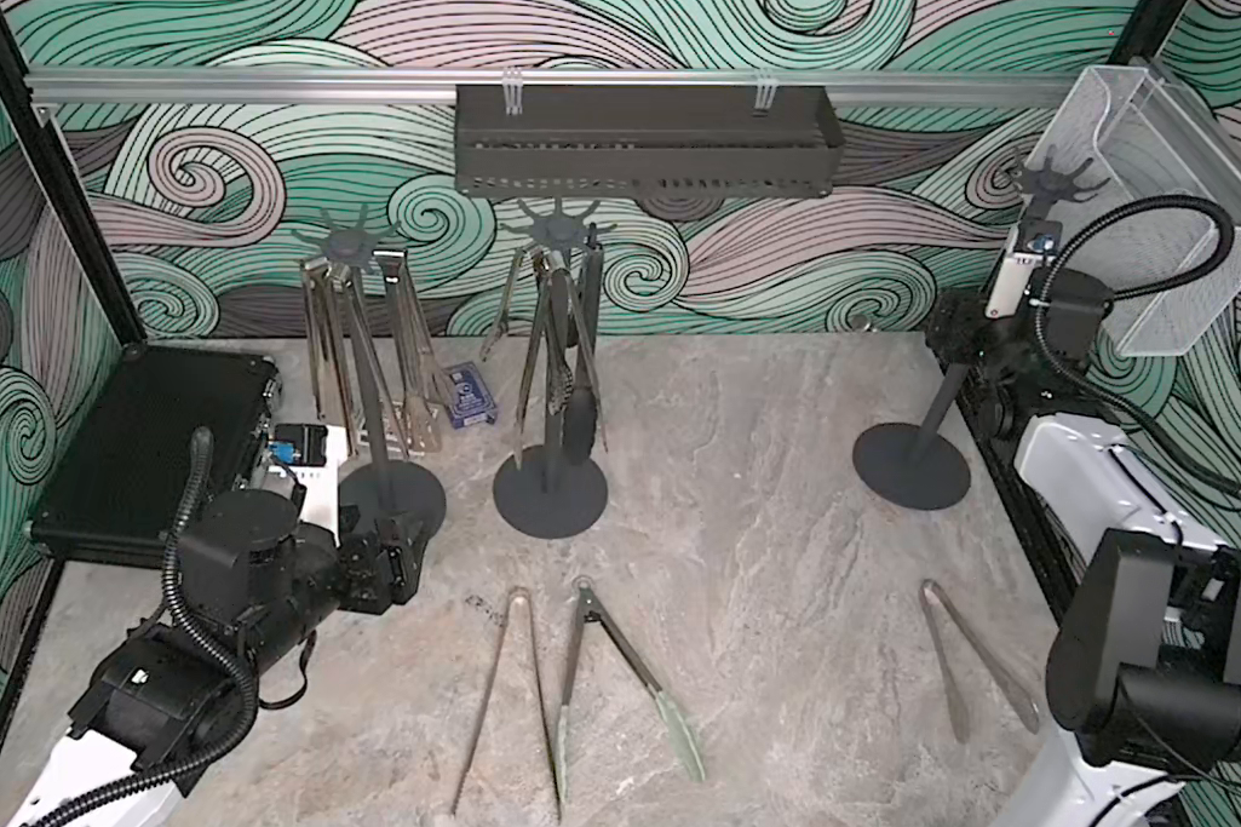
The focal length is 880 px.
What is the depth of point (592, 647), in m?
0.947
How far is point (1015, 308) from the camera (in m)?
0.742
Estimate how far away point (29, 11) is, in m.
0.923
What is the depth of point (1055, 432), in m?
0.655
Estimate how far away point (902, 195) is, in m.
1.109
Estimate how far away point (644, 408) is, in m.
1.168
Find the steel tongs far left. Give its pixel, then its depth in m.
(327, 279), 0.732 m
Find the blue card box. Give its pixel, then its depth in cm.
(469, 398), 114.7 cm
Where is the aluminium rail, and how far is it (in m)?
(45, 87), 0.965 m
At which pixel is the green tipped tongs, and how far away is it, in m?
(586, 604), 0.961 m
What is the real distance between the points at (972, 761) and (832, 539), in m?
0.269
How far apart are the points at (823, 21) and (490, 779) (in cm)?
85.4
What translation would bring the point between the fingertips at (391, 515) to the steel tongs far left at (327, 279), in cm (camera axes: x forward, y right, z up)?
-0.9, -5.2, 19.7
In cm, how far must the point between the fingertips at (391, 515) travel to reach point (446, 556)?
28.8
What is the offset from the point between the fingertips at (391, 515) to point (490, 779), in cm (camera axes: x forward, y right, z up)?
11.7, 8.1, -27.1
